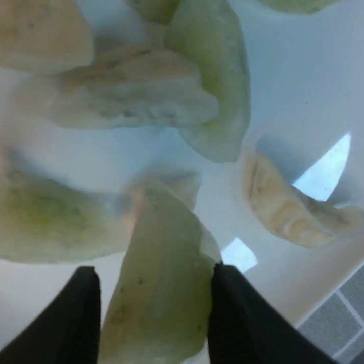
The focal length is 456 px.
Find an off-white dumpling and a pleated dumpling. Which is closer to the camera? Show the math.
Off-white dumpling: pixel (123, 96), depth ≈ 15.0 cm
Pleated dumpling: pixel (295, 213), depth ≈ 17.4 cm
Compare the depths: 15.0 < 17.4
Closer: off-white dumpling
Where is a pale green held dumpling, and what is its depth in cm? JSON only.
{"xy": [158, 298], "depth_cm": 12.2}
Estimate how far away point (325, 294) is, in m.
0.216
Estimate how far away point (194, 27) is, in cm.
15.2
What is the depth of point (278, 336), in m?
0.083
